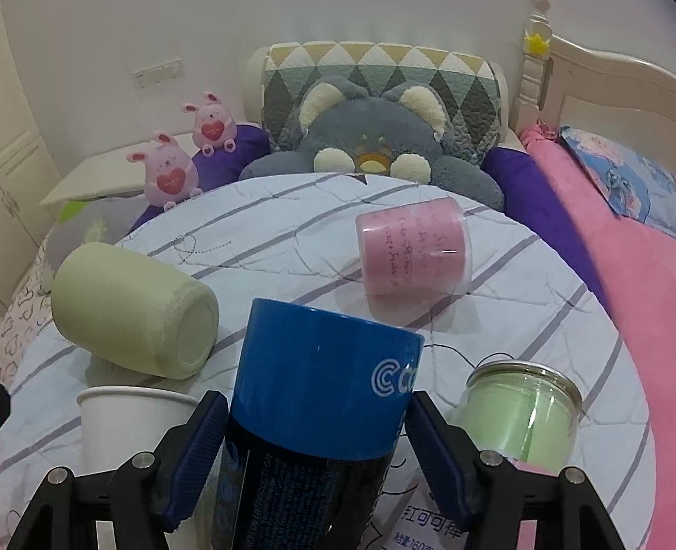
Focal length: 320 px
[request] Depth to the spot at 368,144, please. Give it in m.
[reply] 0.695
[request] Depth to the spot at 78,402, please. Give it in m.
[reply] 0.101
[request] Depth to the spot at 431,426, please. Give it in m.
[reply] 0.085
[request] Depth to the spot at 450,229, please. Give it in m.
[reply] 0.183
[request] Depth to the spot at 143,361, please. Give it in m.
[reply] 0.148
